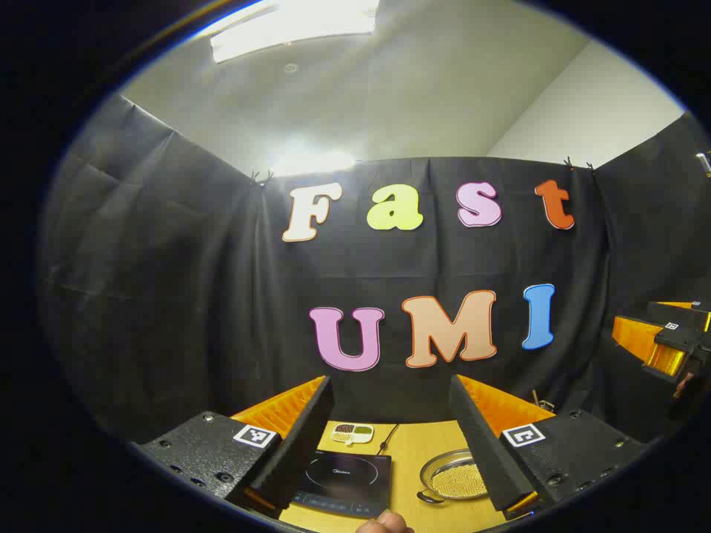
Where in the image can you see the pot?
[452, 478]

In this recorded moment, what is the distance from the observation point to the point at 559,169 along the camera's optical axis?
2.354 feet

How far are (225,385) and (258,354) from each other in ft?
0.764

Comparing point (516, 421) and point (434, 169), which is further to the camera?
point (434, 169)

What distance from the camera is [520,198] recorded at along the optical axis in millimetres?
758

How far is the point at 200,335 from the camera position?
27.51 inches

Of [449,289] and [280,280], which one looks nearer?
[449,289]

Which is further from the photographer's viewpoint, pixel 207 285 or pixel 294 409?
pixel 207 285

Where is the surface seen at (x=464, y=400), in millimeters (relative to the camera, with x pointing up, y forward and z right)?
(-84, 99, 56)

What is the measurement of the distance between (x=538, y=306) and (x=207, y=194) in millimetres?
1434

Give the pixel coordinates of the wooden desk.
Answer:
(406, 474)

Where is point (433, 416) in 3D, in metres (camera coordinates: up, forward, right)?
(-0.689, 0.734, 0.286)

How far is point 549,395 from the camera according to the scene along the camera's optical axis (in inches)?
24.00

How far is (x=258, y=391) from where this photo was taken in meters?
0.850

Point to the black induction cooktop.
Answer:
(344,478)

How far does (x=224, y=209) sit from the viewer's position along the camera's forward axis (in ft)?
3.041

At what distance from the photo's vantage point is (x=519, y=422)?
0.205 feet

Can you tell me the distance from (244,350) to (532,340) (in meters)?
1.169

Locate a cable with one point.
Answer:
(385, 442)

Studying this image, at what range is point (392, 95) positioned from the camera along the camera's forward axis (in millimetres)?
1170

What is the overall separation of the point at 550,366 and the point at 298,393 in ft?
3.392
